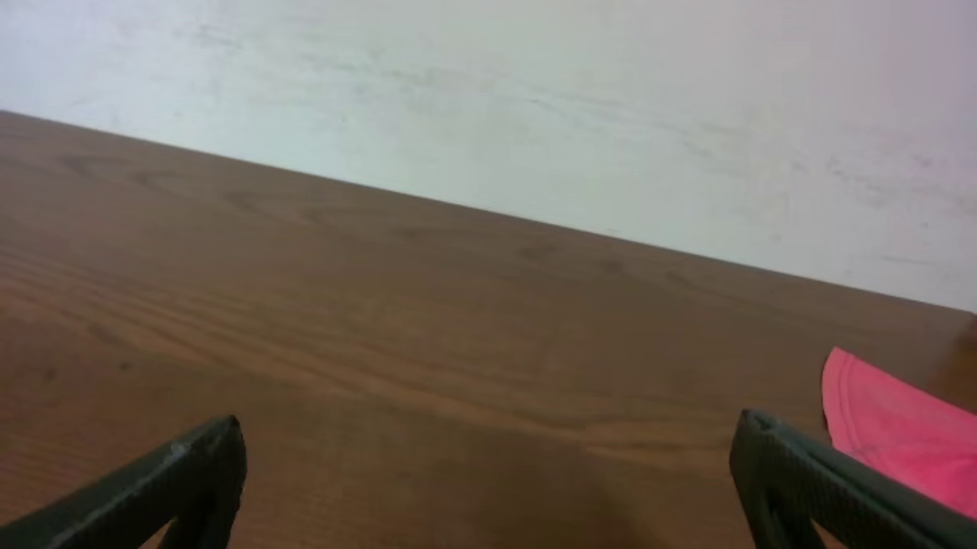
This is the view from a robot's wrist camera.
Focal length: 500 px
[request] How far does the arm still need to advance before the fingertips are even with the cloth @ [907, 433] (centimeters)?
[reply] 22.1 cm
[request] Is the cloth @ [907, 433] located on the left relative to the gripper in this image? Reply YES or NO.
[reply] NO
